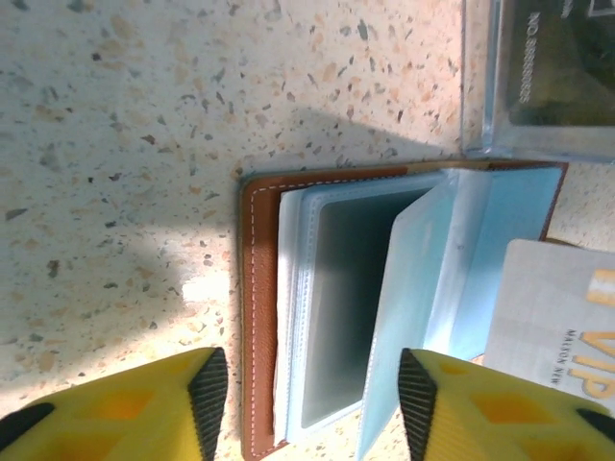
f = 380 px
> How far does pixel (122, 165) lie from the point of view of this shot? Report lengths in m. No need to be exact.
It's 0.08 meters away.
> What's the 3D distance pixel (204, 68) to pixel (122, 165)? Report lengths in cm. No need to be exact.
Straight line: 3 centimeters.
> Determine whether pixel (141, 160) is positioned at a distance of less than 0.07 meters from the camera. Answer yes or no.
No
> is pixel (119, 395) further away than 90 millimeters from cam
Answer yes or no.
No
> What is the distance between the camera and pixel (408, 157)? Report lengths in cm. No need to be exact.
Looks like 13 centimeters.
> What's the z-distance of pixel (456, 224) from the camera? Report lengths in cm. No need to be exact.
It's roughly 14 centimeters from the lens.
